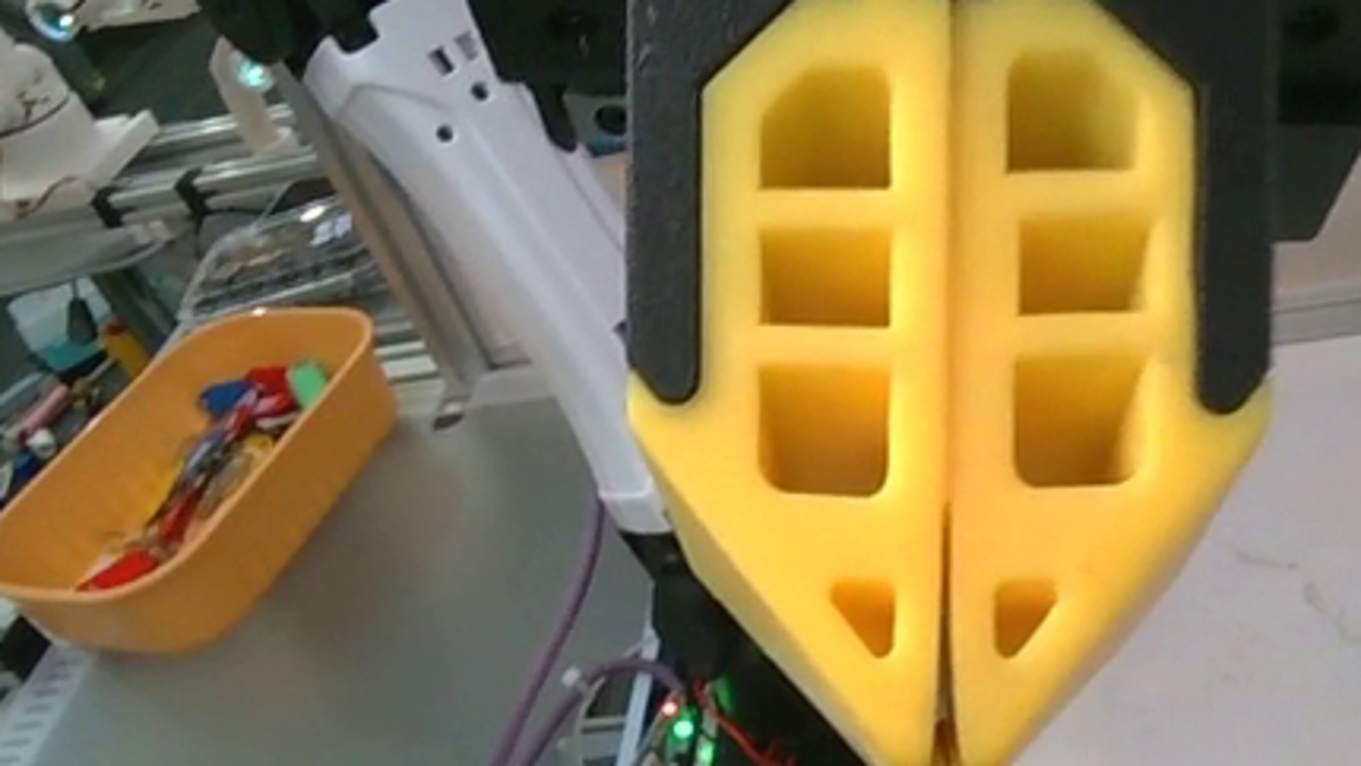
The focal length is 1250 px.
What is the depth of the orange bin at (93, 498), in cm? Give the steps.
Real size: about 25.3 cm
Edges: (51, 635), (366, 319)
Size in pixels = sqrt((366 - 51)^2 + (635 - 319)^2) = 446 px
Depth = focal length * real size / size in pixels = 1250 * 25.3 / 446 = 70.9 cm
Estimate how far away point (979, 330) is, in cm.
9.6
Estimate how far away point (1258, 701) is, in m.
0.512
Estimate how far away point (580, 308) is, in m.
0.419
